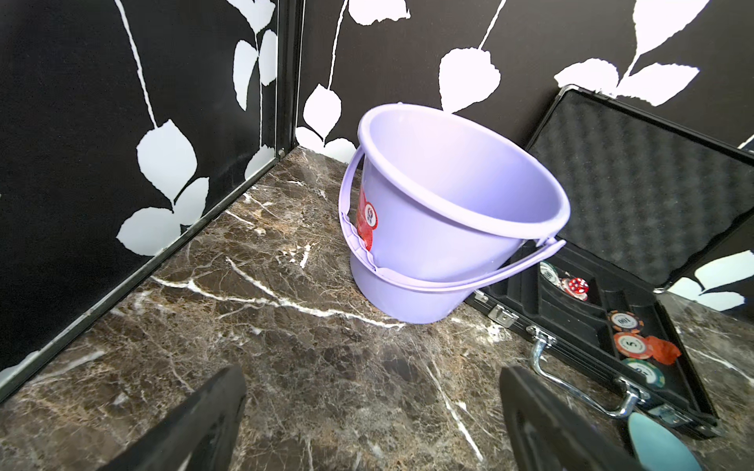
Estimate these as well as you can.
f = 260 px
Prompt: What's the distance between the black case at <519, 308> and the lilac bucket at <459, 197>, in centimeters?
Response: About 15.1 centimeters.

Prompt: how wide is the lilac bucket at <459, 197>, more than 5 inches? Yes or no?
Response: yes

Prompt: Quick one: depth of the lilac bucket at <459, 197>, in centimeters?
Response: Close to 35.6 centimeters.

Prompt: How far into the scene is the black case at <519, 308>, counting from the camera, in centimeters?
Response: Depth: 33.1 centimeters.

